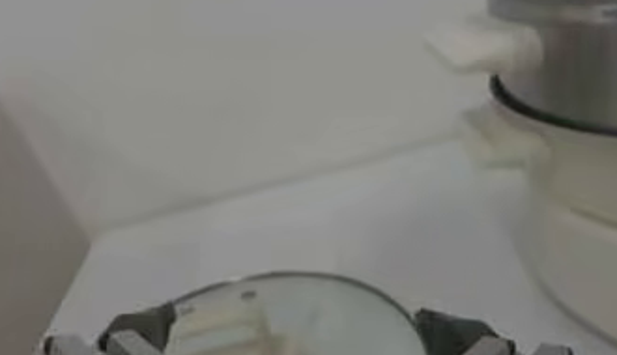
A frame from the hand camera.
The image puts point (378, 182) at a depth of 65.3 cm.
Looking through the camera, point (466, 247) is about 51.1 cm away.
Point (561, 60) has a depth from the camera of 31.1 cm.
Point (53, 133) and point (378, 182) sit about 37.4 cm from each other.
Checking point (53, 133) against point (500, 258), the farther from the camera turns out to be point (53, 133).
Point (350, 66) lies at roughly 67.4 cm from the camera.
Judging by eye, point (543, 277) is 43.1 cm from the camera.
